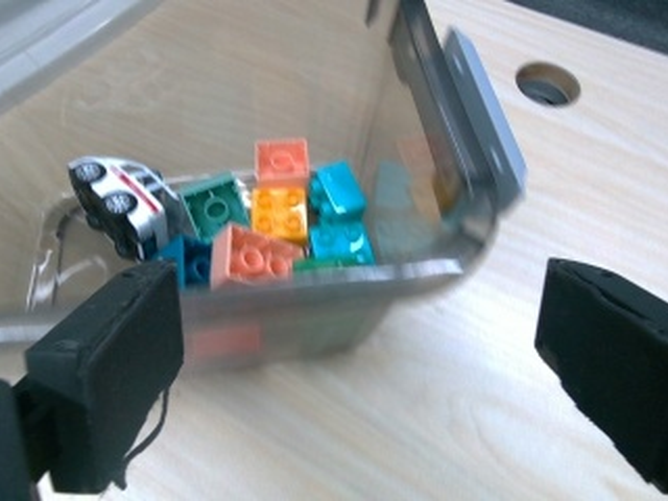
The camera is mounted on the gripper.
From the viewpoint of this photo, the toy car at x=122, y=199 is 23.3 centimeters away.
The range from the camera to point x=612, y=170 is 31.6 centimeters.
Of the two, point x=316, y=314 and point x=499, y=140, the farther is point x=499, y=140.
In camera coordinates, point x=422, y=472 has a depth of 22.0 centimeters.
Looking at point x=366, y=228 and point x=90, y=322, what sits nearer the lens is point x=90, y=322.
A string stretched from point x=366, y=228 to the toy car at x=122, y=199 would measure 13.2 centimeters.
